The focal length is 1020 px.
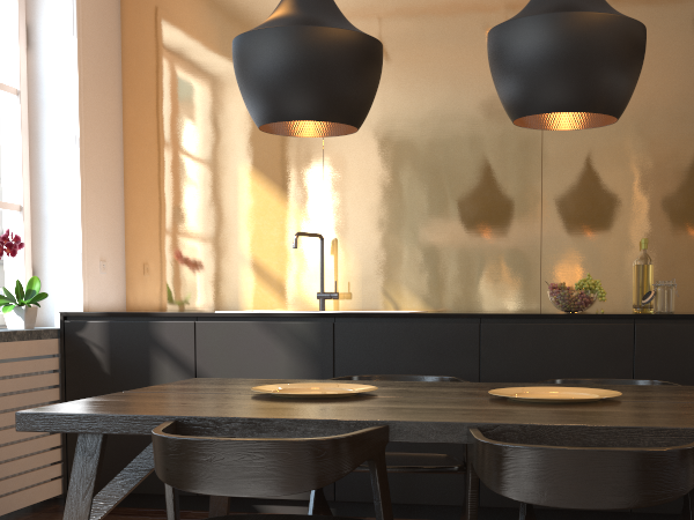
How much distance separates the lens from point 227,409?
8.07 feet

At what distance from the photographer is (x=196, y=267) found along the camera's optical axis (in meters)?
5.30

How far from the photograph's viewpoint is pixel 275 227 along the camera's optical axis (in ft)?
17.1

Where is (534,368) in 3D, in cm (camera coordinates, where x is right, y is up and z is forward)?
(78, -44, 417)

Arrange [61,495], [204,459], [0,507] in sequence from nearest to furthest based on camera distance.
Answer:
[204,459] < [0,507] < [61,495]

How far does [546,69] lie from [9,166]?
24870mm

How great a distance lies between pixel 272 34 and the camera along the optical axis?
2.71 metres

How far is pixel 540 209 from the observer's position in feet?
16.0

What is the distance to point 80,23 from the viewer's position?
5.01 meters

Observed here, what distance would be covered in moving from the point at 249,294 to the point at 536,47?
9.58ft

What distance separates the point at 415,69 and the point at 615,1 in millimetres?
982

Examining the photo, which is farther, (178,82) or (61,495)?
(178,82)

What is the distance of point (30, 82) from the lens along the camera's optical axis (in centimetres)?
502

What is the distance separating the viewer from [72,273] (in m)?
4.94

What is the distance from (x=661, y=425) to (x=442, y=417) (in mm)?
479

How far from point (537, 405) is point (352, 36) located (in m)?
1.06

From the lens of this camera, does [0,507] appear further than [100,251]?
No

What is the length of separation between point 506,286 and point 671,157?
3.17 ft

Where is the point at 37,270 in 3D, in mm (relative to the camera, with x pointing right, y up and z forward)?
(-1467, -60, 4987)

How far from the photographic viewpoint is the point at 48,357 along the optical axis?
16.1 ft

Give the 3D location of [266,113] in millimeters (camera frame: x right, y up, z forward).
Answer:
(-210, 382, 2778)

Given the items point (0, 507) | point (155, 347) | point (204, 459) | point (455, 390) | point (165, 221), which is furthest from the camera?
point (165, 221)

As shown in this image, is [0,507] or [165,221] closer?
[0,507]
